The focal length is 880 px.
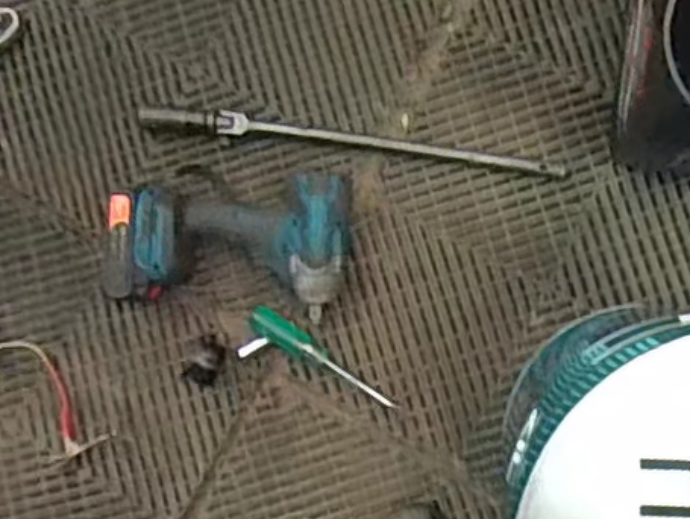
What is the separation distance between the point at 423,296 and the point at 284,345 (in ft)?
0.495

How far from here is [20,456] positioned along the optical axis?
956 millimetres

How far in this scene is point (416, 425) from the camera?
0.906m

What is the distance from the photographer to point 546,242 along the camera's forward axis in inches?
34.75

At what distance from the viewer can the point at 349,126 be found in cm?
91.6

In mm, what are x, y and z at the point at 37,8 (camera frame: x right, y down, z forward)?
(-332, -271, 963)

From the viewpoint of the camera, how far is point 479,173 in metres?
0.892

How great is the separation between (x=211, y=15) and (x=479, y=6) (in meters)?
0.284

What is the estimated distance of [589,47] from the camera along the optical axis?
88.3 cm

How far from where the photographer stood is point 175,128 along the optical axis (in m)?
0.928

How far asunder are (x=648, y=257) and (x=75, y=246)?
59.6 centimetres

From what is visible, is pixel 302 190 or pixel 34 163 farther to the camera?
pixel 34 163

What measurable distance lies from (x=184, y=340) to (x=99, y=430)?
12.9 centimetres

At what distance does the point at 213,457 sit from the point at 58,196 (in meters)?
0.323

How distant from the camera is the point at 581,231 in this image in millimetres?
877

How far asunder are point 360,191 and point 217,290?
0.185m

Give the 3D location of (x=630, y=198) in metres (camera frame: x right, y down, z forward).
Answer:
(0.287, -0.062, 0.871)

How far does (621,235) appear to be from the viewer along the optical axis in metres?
0.873

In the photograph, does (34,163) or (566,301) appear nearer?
(566,301)

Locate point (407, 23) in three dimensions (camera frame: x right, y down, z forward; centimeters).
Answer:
(6.5, -24.7, 91.4)
